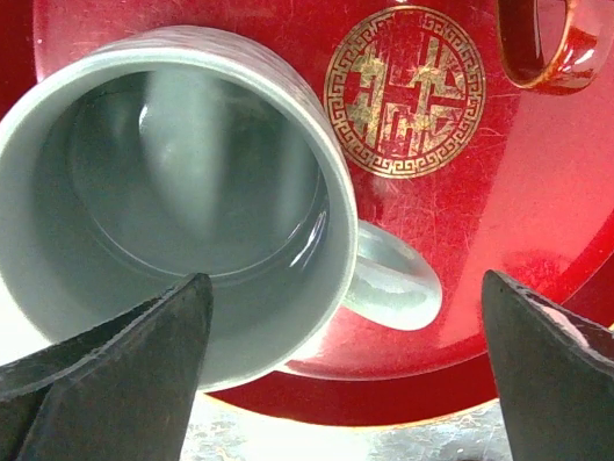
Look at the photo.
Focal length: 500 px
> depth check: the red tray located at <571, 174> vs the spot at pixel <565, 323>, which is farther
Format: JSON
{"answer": "red tray located at <571, 174>"}
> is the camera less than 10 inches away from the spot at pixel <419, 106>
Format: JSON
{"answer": true}
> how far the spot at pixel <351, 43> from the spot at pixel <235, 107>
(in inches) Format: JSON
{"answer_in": 2.2}
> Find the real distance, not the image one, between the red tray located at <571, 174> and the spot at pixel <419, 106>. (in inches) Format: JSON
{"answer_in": 3.3}
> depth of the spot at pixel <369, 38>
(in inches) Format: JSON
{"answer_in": 7.7}
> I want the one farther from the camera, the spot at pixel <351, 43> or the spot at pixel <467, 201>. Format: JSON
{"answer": "spot at pixel <467, 201>"}
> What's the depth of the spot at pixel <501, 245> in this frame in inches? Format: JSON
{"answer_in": 9.3}
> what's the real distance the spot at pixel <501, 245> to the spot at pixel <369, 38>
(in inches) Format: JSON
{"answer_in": 4.6}
